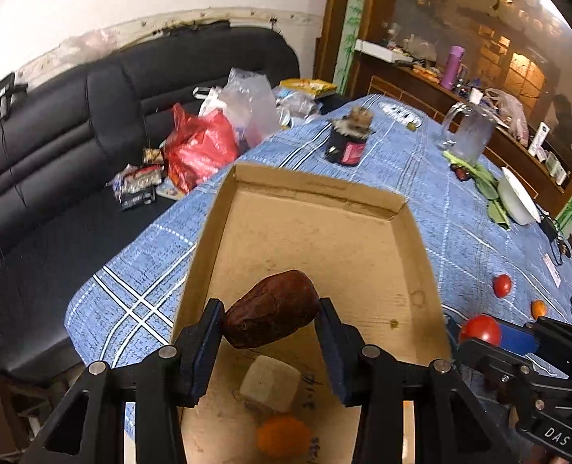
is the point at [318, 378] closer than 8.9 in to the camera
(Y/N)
Y
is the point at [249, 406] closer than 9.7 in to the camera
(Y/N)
Y
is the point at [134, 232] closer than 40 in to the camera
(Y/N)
Y
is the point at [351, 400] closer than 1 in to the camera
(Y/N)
N
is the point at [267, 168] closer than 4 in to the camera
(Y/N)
N
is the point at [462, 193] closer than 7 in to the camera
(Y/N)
N
